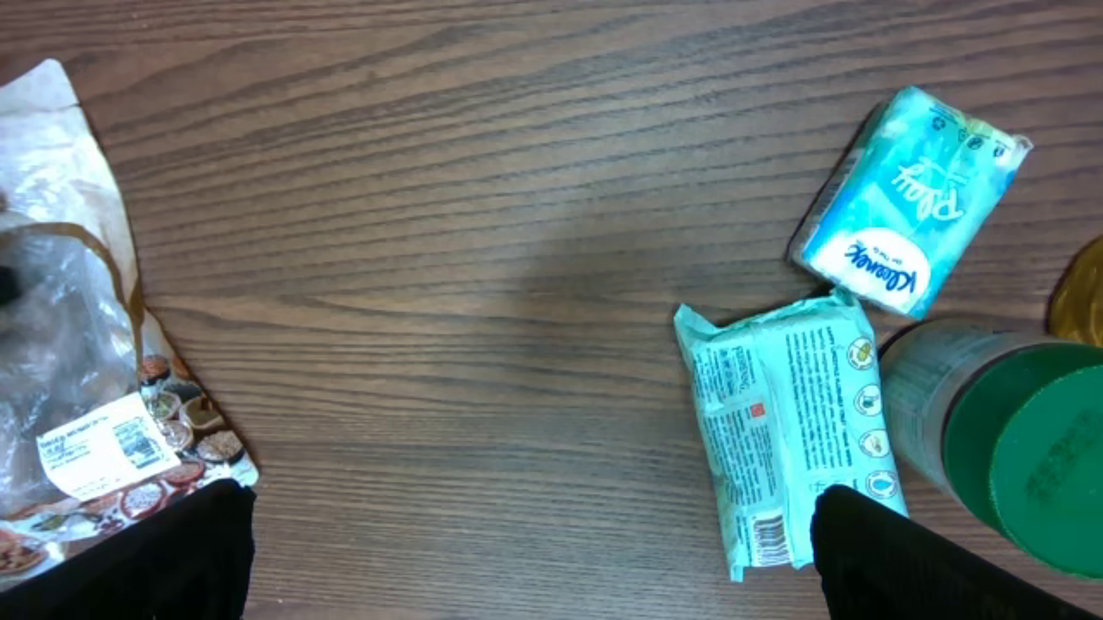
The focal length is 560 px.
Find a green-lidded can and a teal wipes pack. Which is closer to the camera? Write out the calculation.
Green-lidded can: pixel (993, 393), depth: about 16.9 cm
Teal wipes pack: pixel (924, 174), depth: about 20.4 cm
Compare the depths: 16.9 < 20.4
Closer: green-lidded can
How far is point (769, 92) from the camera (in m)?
0.23
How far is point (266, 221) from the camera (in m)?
0.27
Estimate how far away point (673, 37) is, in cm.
23.5
